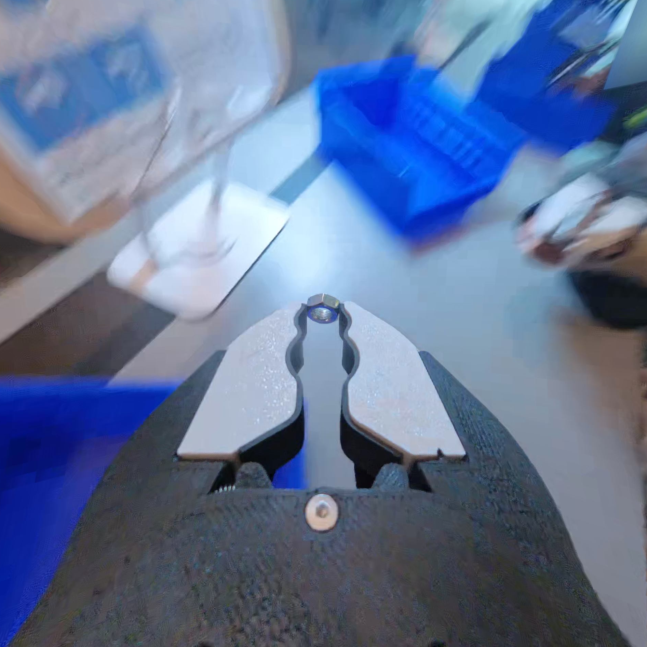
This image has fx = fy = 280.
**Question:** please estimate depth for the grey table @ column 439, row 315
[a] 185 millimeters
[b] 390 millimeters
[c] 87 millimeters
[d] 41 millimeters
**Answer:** b

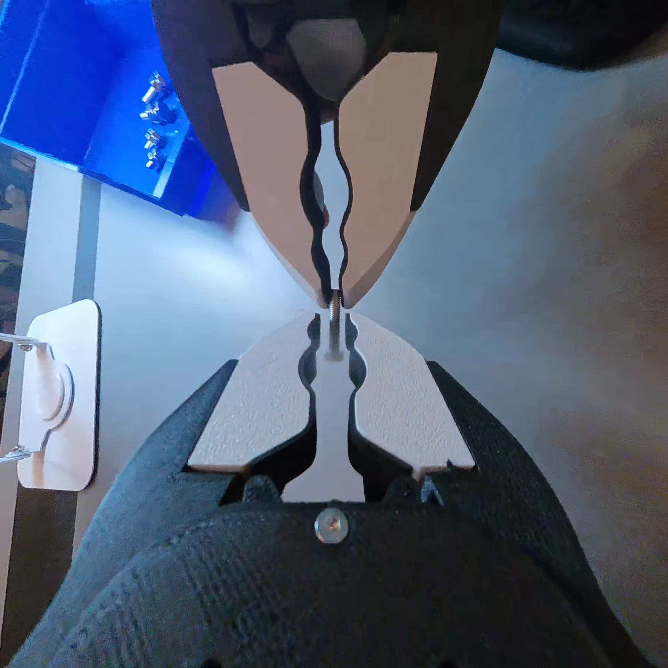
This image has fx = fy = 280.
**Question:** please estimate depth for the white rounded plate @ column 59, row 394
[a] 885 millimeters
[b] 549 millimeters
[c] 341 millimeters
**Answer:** c

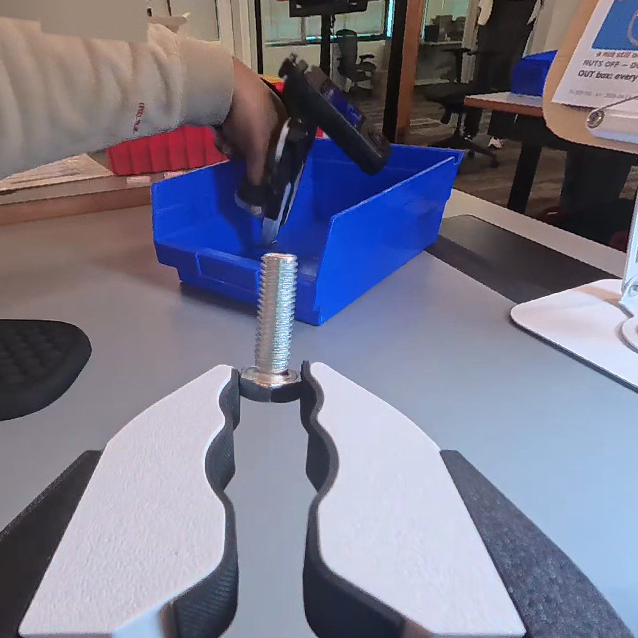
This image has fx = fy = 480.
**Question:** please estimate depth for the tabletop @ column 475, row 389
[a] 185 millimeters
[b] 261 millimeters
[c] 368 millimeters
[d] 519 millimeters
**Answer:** c

